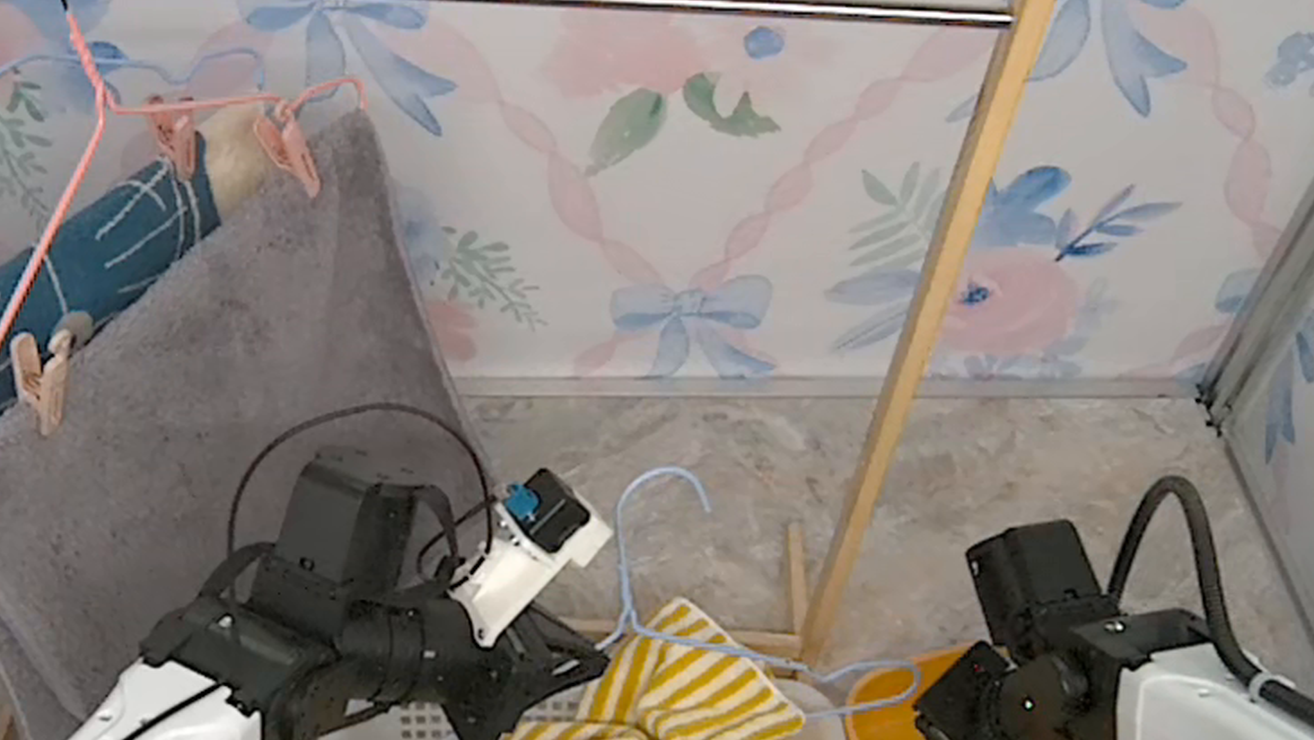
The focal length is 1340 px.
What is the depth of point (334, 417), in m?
0.66
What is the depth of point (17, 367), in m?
0.68
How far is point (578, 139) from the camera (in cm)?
107.5
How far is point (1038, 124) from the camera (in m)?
1.05
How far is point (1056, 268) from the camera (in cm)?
117.4
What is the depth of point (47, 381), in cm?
67.8
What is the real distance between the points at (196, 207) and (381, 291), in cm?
14.8
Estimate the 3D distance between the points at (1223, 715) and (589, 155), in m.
0.67
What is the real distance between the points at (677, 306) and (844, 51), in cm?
27.1
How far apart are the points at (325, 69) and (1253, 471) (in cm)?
90.4
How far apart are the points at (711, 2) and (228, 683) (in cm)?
37.2
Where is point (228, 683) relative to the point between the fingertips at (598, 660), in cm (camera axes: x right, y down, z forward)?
-17.5, -1.1, -20.9
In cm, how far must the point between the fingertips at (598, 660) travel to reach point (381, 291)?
31.6
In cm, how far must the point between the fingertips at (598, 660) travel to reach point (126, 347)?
32.1
